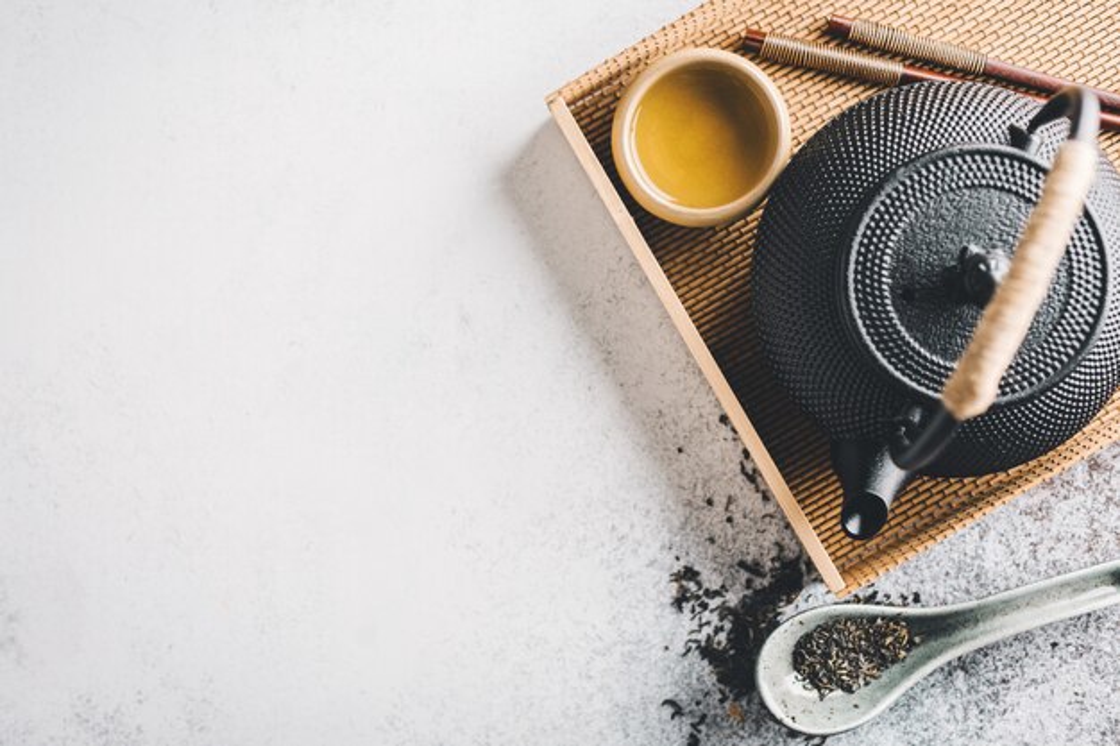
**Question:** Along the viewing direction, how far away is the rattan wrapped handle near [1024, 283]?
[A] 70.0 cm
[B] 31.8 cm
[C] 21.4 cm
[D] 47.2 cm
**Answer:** [D] 47.2 cm

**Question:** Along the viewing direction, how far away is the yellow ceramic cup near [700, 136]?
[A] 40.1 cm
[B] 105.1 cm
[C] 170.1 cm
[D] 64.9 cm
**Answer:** [D] 64.9 cm

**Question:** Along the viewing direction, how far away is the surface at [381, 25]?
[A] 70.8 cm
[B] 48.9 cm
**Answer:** [A] 70.8 cm

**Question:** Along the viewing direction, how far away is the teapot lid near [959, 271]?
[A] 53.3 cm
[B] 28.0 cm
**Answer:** [A] 53.3 cm

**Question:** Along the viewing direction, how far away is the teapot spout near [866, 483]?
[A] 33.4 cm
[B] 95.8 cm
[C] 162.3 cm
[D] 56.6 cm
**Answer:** [D] 56.6 cm

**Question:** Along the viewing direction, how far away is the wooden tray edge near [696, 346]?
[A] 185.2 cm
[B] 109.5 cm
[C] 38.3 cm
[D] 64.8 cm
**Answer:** [D] 64.8 cm

